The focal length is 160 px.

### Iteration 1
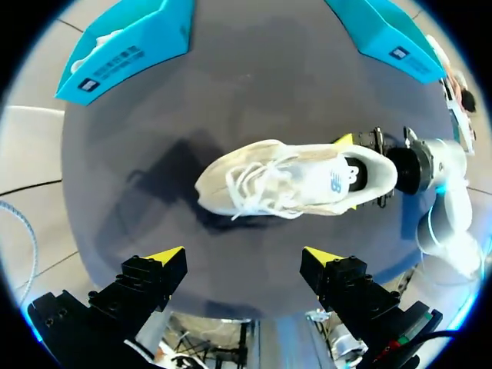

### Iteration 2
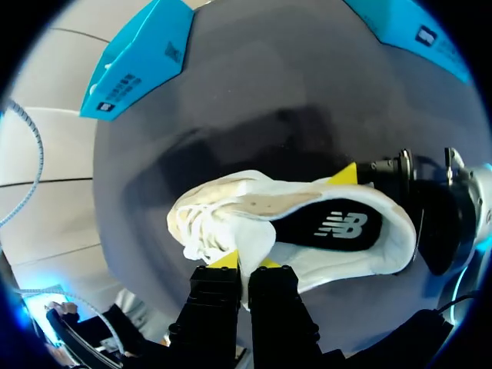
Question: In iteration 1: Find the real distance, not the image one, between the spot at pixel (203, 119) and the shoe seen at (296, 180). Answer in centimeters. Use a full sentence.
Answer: The distance of the spot at pixel (203, 119) from the shoe seen at (296, 180) is about 19.3 cm.

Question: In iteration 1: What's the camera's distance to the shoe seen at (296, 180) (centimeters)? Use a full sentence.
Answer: Looking through the camera, the shoe seen at (296, 180) is about 17.3 cm away.


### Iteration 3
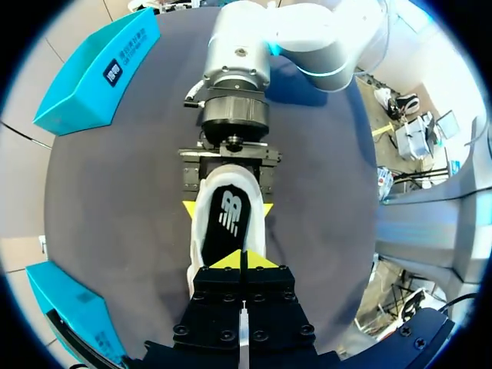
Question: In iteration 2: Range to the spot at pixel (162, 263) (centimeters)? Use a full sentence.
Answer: The image puts the spot at pixel (162, 263) at a depth of 31.0 cm.

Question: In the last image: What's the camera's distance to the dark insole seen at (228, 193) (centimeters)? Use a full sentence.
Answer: The dark insole seen at (228, 193) has a depth from the camera of 22.3 cm.

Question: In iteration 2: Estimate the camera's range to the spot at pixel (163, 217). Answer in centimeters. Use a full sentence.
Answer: From the lens, the spot at pixel (163, 217) is about 29.4 cm away.

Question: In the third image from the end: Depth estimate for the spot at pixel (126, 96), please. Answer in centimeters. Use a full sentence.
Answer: Along the camera's viewing axis, the spot at pixel (126, 96) is 25.8 cm out.

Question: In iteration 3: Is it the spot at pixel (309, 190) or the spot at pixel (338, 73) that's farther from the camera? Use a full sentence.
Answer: From the camera's viewpoint, the farther of the spot at pixel (309, 190) and the spot at pixel (338, 73) is the spot at pixel (309, 190).

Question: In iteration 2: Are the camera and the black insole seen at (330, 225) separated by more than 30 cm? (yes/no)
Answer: no

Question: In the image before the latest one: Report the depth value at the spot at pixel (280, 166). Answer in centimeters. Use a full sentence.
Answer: From where the picture was taken, the spot at pixel (280, 166) is about 20.7 cm away.

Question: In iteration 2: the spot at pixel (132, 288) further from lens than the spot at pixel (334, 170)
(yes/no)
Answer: yes

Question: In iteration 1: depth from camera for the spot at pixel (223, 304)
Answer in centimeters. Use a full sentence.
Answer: Relative to the camera, the spot at pixel (223, 304) sits at a depth of 31.4 cm.

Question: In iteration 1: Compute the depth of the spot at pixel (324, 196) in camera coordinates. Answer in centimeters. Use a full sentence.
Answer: The distance between the lens and the spot at pixel (324, 196) is 17.2 cm.

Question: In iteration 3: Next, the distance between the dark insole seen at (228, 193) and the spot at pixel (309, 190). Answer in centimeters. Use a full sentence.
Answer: The distance of the dark insole seen at (228, 193) from the spot at pixel (309, 190) is about 14.9 cm.

